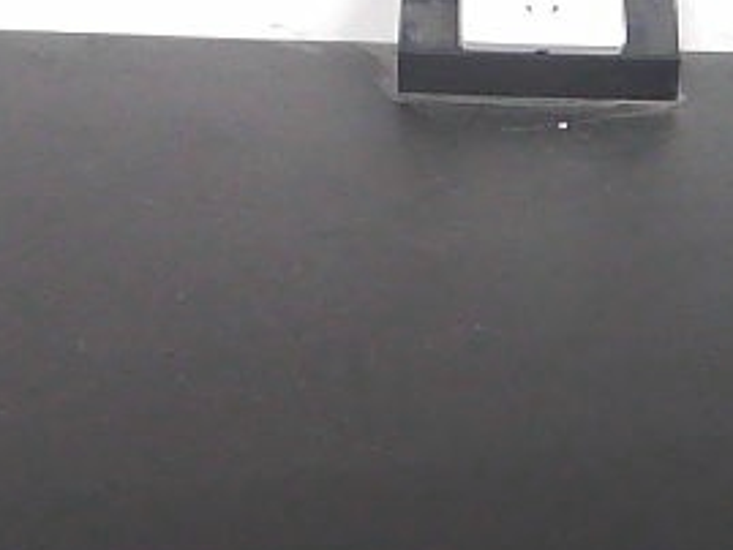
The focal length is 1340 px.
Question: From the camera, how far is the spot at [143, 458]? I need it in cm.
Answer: 40.8 cm.

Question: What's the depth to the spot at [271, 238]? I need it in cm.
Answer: That's 55.6 cm.

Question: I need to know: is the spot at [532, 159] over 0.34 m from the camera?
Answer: Yes.

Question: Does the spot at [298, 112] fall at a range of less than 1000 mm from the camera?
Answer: Yes.

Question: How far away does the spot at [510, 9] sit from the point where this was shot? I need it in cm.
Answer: Approximately 71.6 cm.

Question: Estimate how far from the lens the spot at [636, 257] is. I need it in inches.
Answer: About 21.4 in from the camera.

